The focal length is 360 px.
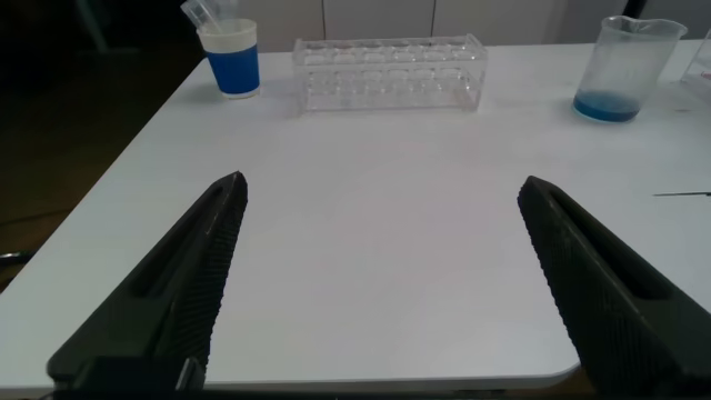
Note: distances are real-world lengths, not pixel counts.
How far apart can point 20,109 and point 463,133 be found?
2901mm

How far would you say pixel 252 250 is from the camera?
296mm

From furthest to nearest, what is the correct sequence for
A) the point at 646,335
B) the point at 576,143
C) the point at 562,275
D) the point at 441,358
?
1. the point at 576,143
2. the point at 441,358
3. the point at 562,275
4. the point at 646,335

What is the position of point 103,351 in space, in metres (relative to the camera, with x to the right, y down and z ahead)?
(-0.044, 0.027, 0.063)

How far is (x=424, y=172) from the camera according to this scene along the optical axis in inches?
14.59

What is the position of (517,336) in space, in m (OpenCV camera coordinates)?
(0.109, 0.089, 0.232)

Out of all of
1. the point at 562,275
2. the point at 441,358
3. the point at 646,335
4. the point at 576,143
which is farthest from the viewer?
the point at 576,143

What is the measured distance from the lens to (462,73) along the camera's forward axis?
45.0 cm

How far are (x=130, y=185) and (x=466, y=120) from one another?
39.1 centimetres

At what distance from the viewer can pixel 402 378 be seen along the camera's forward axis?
214 mm

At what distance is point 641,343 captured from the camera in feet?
0.21

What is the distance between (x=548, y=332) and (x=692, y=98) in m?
0.47

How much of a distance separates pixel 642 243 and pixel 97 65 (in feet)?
11.40

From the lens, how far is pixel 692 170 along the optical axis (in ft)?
1.18

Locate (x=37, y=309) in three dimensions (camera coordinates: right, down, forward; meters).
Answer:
(-0.229, 0.081, 0.261)

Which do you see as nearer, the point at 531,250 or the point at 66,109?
the point at 531,250

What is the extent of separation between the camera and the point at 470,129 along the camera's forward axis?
43.3 cm

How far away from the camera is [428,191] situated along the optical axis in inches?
13.63

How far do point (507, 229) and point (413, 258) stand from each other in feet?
0.29

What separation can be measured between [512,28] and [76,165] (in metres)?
2.01

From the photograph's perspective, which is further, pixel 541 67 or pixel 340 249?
pixel 541 67

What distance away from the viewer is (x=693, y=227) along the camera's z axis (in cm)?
30.3

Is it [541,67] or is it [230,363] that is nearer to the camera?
[230,363]
